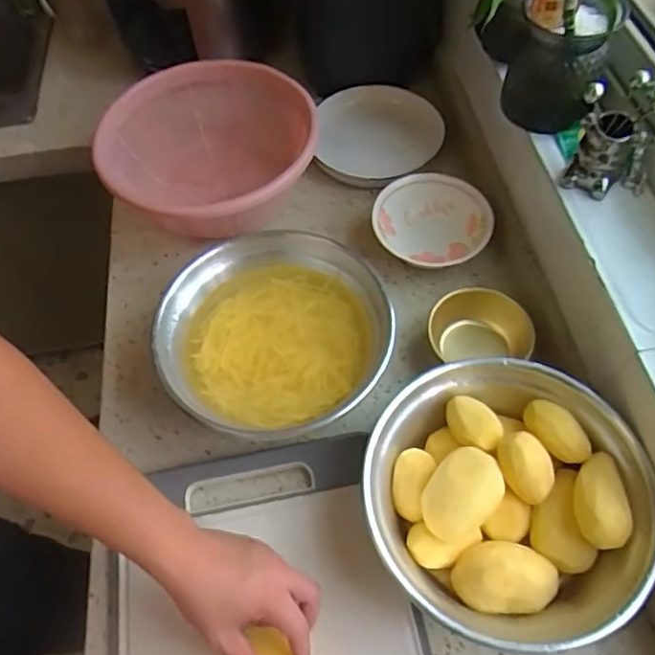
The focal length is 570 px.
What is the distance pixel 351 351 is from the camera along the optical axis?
25.19 inches

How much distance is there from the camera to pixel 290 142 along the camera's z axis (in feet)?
2.620

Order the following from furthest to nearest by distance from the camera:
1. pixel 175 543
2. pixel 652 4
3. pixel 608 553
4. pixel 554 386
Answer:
pixel 652 4 → pixel 554 386 → pixel 608 553 → pixel 175 543

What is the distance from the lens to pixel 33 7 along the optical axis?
1.073 m

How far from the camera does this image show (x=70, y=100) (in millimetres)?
1021

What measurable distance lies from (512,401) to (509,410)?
13mm

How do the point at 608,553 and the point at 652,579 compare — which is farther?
the point at 608,553

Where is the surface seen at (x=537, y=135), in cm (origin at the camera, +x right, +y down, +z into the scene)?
(24.3, -22.2, 66.0)

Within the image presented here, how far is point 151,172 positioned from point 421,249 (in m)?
0.403

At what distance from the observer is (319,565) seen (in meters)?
0.568

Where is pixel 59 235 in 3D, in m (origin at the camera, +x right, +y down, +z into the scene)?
(-0.536, -0.185, 1.136)

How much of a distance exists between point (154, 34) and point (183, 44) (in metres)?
0.047

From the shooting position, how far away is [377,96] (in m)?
0.876

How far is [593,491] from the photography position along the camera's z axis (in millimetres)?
509

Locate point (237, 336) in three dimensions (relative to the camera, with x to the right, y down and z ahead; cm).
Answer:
(-10.4, 1.0, 65.8)

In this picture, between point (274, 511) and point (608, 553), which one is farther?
point (274, 511)

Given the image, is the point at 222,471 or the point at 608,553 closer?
the point at 608,553

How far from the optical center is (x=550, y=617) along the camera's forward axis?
48.7 centimetres

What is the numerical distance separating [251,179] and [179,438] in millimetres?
408

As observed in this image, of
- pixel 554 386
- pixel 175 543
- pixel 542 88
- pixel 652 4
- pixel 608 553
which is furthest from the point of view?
pixel 652 4

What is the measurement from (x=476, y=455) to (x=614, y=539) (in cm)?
13.0

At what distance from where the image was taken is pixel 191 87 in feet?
2.756

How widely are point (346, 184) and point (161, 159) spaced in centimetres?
27.5
